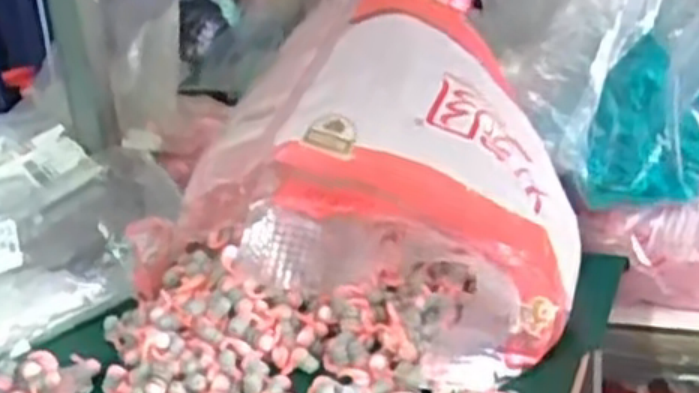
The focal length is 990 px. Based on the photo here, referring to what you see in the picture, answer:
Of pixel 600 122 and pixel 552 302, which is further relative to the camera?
pixel 600 122

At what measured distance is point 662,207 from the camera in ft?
2.584

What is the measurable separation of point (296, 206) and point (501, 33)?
1.863ft

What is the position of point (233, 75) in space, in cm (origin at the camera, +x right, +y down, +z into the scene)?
(-14.2, -14.7, 120.0)

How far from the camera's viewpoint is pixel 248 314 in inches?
26.49

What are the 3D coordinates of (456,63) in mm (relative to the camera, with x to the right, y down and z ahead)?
(77, -96, 718)

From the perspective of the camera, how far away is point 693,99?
2.543 feet

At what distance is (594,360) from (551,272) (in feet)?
0.211

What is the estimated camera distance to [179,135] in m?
0.923

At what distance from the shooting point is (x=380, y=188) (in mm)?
633

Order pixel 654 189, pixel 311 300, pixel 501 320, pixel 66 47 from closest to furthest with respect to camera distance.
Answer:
pixel 501 320, pixel 311 300, pixel 654 189, pixel 66 47

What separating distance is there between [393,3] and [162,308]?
0.928 ft

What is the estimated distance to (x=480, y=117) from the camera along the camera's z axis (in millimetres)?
682

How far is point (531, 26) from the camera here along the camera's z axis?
3.632 ft

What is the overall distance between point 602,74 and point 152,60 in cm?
41.6

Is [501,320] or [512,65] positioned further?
[512,65]

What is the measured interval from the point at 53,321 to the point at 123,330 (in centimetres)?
5.8

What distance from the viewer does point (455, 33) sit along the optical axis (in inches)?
29.63

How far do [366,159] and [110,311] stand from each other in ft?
0.785

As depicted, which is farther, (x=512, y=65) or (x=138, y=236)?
(x=512, y=65)

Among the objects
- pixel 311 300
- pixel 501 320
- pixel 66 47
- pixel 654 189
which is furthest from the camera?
pixel 66 47

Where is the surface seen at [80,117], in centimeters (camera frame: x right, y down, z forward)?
(-25.4, -7.4, 92.1)

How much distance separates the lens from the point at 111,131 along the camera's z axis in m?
0.909
